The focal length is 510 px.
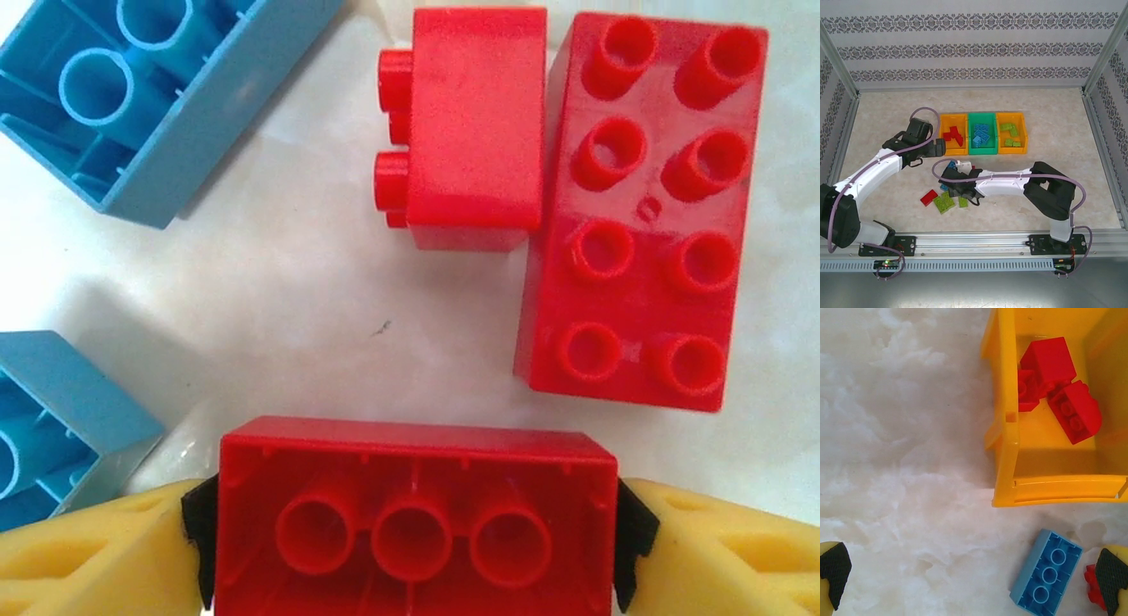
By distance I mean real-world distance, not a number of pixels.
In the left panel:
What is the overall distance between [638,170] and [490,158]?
28 millimetres

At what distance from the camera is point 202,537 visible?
8.6 centimetres

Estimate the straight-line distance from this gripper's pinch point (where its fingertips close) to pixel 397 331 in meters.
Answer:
0.033

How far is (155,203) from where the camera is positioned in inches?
3.61

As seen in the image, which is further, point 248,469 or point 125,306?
point 125,306

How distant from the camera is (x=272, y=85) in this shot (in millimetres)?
98

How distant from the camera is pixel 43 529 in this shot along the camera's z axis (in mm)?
71

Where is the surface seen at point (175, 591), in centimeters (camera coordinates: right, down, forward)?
(-3.7, 4.3, 7.8)

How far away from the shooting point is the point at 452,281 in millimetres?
102

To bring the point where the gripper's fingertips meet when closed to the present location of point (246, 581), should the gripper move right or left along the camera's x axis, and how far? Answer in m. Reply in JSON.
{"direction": "left", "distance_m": 0.026}

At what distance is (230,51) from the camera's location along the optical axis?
0.267ft

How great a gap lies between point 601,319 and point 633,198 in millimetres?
20

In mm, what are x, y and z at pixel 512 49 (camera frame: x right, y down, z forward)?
(15, -37, 71)

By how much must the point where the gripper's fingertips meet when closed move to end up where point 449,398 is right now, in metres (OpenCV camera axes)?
(0.007, -0.018, 0.009)

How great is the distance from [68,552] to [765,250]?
13.1 cm

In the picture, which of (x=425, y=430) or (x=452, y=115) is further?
(x=425, y=430)

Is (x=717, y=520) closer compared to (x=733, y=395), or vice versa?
(x=717, y=520)

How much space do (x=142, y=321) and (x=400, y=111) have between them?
7.0cm

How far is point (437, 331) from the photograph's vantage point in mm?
102

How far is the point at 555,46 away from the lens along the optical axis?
10.1 cm

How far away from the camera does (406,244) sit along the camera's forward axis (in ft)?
0.338

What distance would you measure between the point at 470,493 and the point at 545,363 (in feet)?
0.080

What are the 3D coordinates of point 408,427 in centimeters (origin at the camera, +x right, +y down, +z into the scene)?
(0.0, 2.2, 9.5)

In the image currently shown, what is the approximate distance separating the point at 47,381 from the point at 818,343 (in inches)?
5.69
